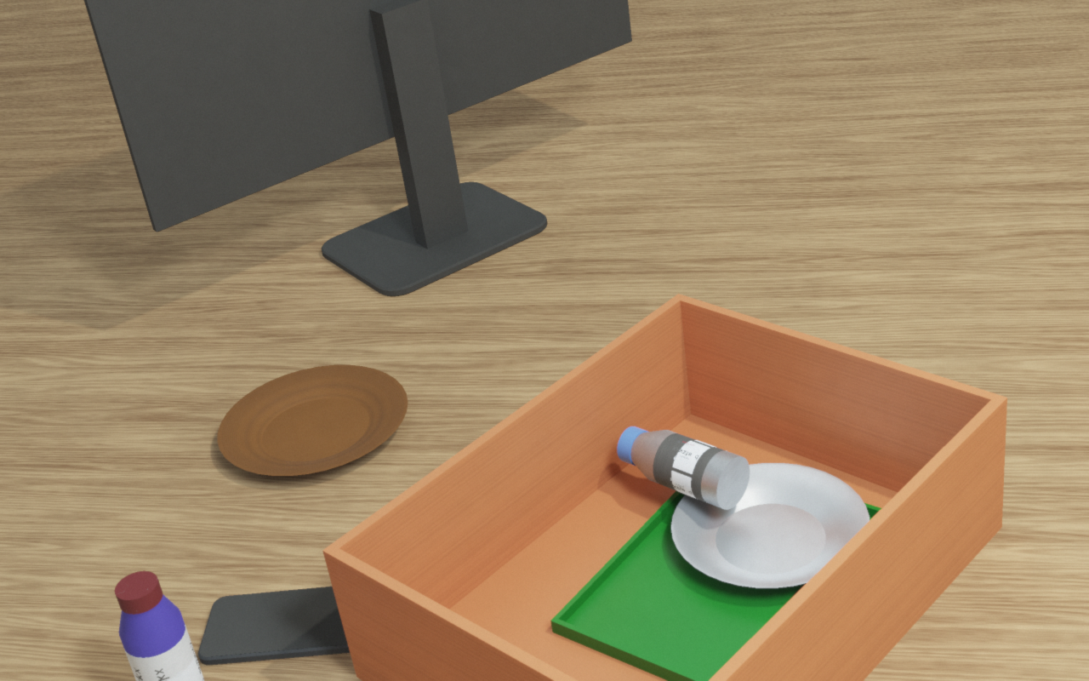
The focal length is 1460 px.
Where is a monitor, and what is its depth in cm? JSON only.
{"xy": [333, 98], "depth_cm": 150.7}
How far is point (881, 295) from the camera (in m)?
1.427
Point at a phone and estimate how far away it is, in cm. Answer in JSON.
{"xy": [273, 626], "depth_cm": 111.7}
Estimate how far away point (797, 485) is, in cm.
116.4
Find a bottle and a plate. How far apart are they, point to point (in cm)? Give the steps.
Bottle: at (687, 465), depth: about 113.2 cm
Plate: at (312, 420), depth: about 136.3 cm
Difference across the image: about 32.7 cm
Depth difference = 136.3 - 113.2 = 23.1 cm
Distance = sqrt(difference across the image^2 + depth difference^2) = sqrt(32.7^2 + 23.1^2) = 40.0 cm
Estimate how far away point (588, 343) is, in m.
1.422
